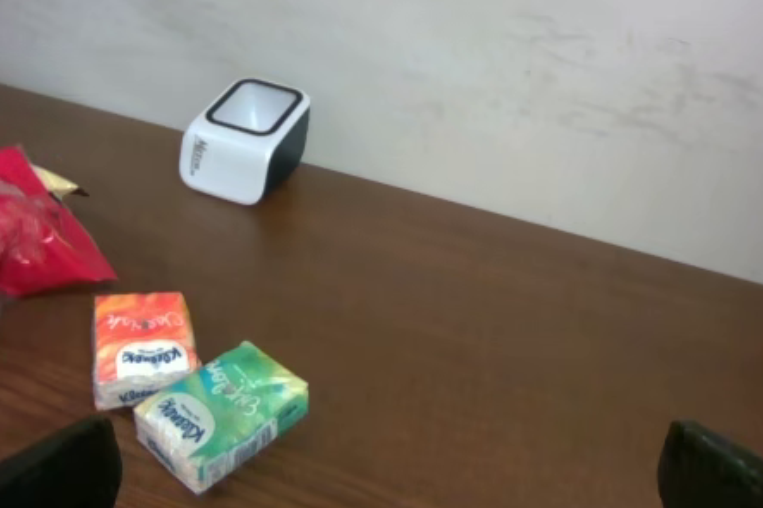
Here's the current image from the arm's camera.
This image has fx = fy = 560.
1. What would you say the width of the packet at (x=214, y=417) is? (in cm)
It measures about 5.1 centimetres.
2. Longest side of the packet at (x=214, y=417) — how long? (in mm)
74 millimetres.
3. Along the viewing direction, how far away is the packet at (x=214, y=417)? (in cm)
It's about 27.5 centimetres away.
